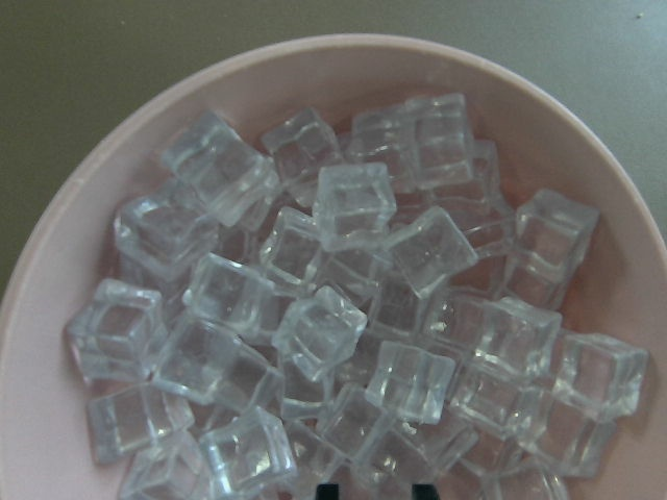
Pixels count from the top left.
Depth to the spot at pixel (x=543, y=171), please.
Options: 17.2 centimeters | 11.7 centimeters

17.2 centimeters

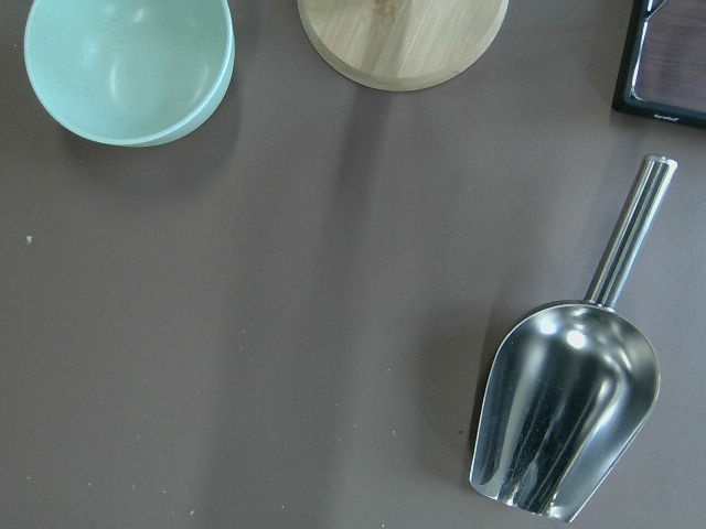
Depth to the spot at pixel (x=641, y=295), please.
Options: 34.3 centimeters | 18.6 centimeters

34.3 centimeters

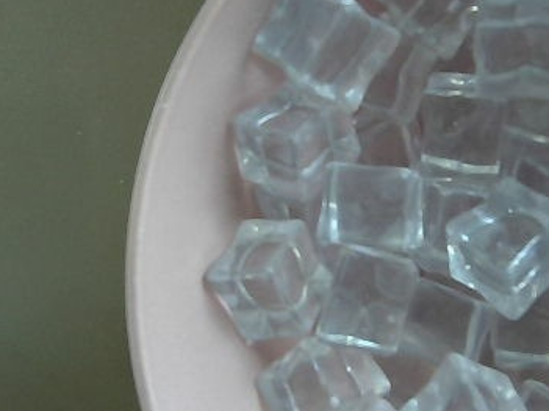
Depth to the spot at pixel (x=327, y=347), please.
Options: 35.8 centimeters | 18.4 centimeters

18.4 centimeters

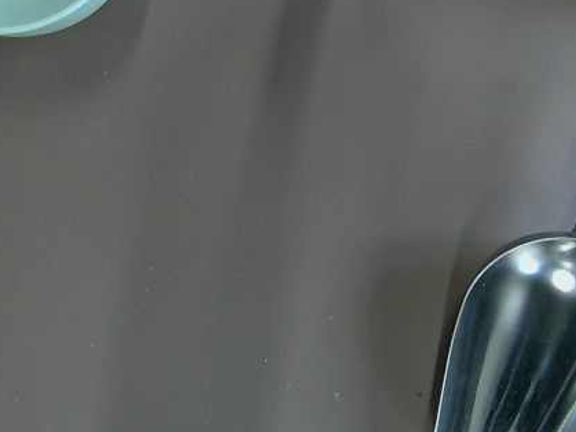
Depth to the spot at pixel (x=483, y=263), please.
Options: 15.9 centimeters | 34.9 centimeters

34.9 centimeters

